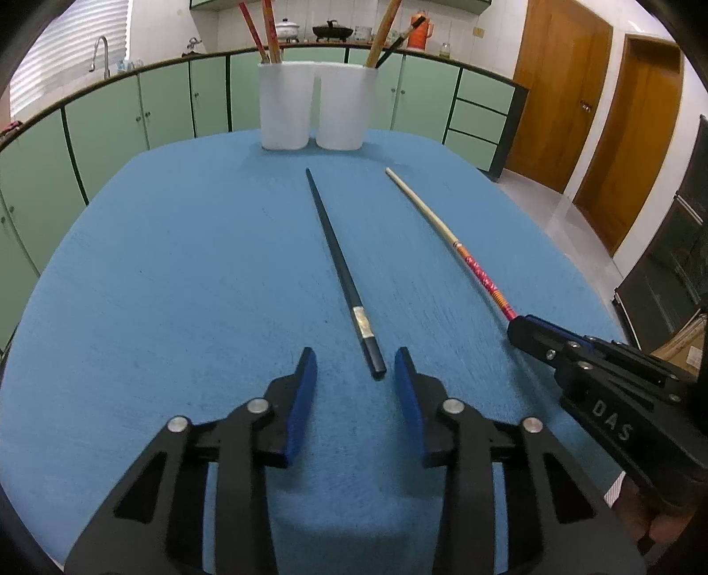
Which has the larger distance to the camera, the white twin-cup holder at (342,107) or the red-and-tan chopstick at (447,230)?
white twin-cup holder
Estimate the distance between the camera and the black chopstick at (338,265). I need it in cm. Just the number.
17.5
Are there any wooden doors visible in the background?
Yes, there are brown wooden doors in the background.
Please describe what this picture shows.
The picture shows a black gripper over a blue surface on which two chopsticks lie in front of a pair of white cups holding more sticks, with a kitchen in the background.
